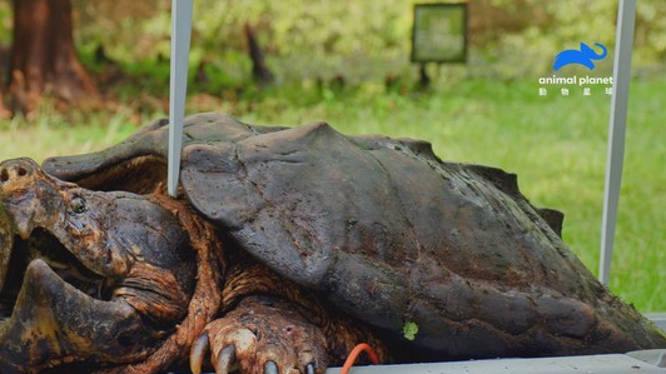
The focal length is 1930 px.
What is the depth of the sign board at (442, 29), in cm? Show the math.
Edges: (439, 3), (439, 62)
Actual size ~ 25.5 cm
Apparent size = 62 - 3 = 59 px
Depth = focal length * actual size / apparent size = 1930 * 25.5 / 59 = 834.2 cm
